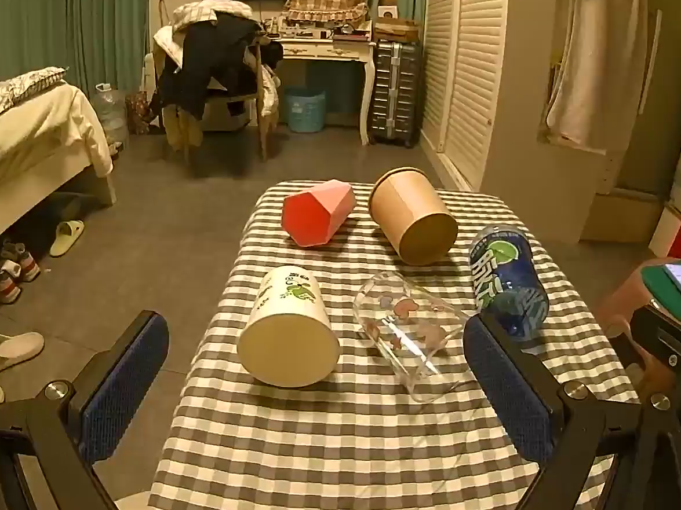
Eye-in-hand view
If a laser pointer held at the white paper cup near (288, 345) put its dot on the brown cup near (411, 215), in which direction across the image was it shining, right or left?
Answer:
right
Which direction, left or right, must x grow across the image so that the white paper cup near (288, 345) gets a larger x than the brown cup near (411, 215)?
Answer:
left
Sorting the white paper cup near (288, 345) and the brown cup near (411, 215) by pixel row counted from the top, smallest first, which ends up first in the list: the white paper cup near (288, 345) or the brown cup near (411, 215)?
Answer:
the brown cup
